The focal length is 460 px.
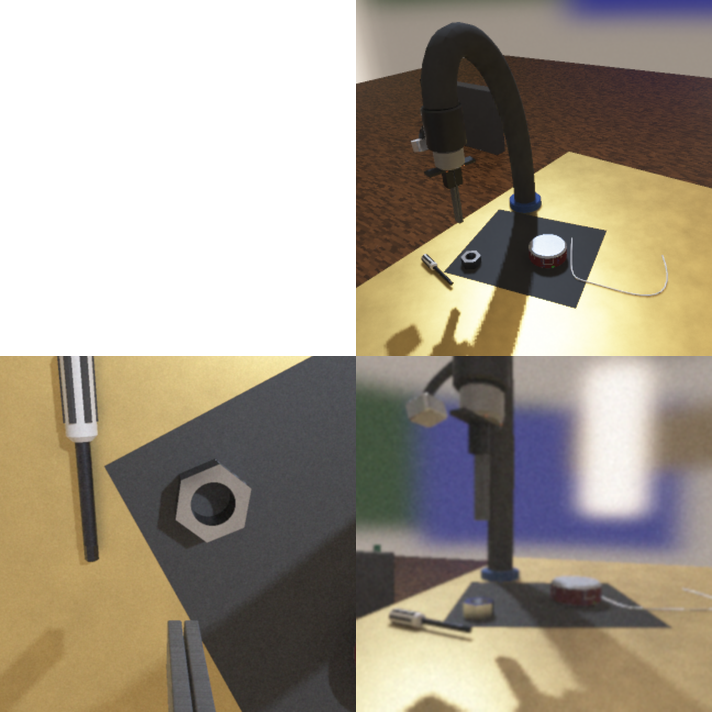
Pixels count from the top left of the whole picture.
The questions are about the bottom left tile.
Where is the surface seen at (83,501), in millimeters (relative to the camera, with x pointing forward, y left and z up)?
(256, 53, 18)

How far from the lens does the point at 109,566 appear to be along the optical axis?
28.3cm

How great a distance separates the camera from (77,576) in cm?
28.4

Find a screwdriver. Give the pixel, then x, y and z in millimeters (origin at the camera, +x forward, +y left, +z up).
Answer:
(81,427), at (240, 51, 56)

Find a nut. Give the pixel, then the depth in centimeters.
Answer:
(221, 519), 26.4 centimeters

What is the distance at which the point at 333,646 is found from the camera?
0.308 metres

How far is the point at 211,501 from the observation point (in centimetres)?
27.4

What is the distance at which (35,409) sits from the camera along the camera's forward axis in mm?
253

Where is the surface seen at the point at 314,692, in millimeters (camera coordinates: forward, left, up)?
(319, -93, -108)

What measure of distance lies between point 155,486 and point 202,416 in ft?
0.157

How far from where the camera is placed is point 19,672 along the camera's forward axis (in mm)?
303

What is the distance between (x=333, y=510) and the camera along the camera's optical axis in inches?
11.00

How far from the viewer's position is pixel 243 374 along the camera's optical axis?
0.830 ft
